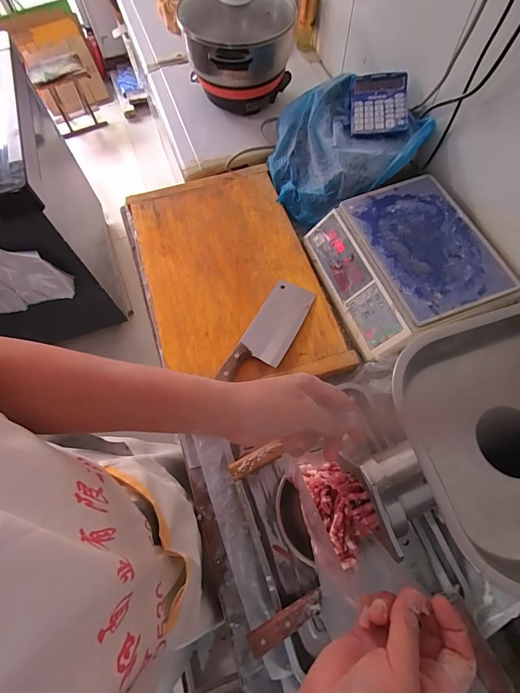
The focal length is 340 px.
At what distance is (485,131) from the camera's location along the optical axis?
64.0cm

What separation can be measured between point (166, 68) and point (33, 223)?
628 mm

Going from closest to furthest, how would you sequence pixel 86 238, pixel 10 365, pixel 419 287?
pixel 10 365 → pixel 419 287 → pixel 86 238

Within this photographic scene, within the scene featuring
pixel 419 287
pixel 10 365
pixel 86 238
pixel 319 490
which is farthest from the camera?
pixel 86 238

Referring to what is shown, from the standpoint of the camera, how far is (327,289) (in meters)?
0.77

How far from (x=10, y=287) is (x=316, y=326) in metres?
1.04

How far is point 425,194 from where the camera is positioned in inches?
29.47

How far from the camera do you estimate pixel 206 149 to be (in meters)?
1.11

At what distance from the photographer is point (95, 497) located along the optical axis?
1.016ft

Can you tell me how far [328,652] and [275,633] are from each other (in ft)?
0.77

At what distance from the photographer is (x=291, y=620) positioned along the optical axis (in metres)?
0.49

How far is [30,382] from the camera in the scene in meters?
0.31

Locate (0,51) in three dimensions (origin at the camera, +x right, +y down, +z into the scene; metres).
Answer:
(-0.881, -1.002, 1.167)

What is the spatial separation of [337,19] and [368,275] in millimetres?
880

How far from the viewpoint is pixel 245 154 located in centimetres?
89.7

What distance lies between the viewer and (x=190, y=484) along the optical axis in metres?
0.62

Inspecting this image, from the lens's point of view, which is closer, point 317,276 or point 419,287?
point 419,287

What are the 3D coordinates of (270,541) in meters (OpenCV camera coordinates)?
(0.018, 0.327, 0.576)

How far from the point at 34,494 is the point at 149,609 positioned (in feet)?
0.54

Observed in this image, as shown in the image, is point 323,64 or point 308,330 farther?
point 323,64

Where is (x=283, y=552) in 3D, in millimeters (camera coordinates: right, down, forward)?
(39, 342, 570)

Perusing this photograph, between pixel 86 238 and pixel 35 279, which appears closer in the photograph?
pixel 35 279

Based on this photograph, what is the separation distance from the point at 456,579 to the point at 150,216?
0.92 m
